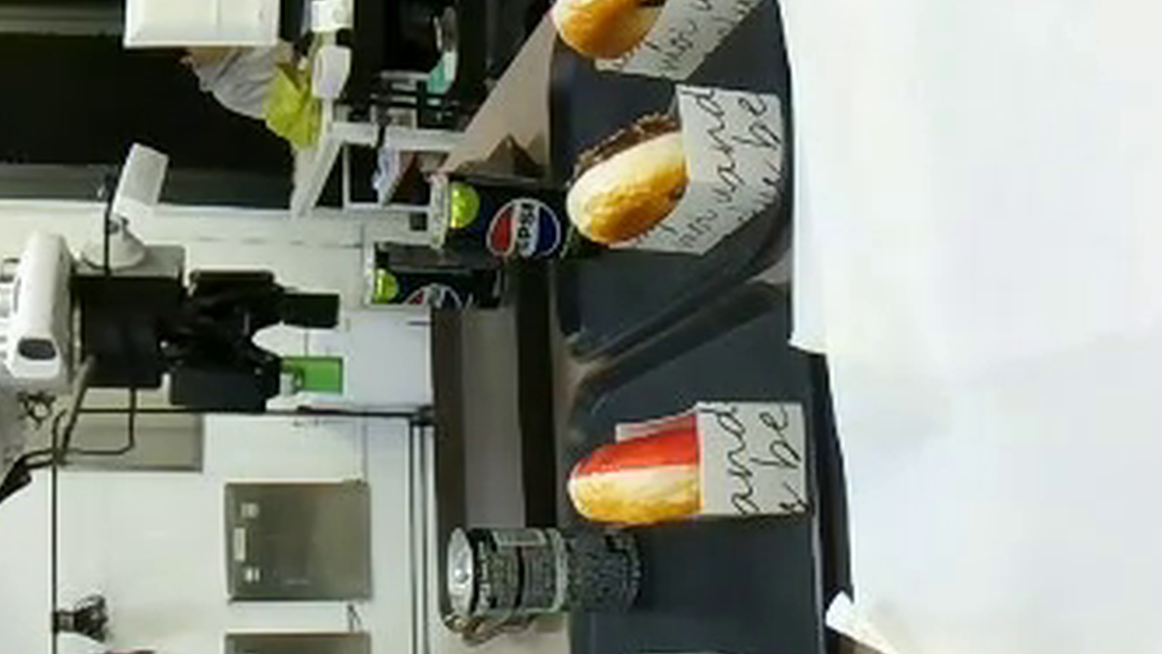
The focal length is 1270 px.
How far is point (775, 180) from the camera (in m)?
0.585
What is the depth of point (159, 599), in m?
3.461
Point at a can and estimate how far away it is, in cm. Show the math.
Position in the image: (407, 278)
Edges: (369, 276), (502, 276)
Apparent size = 502 - 369 = 133 px
True size: about 11.0 cm
Depth = focal length * true size / apparent size = 1270 * 11.0 / 133 = 105.0 cm
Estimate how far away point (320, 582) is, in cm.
357.8
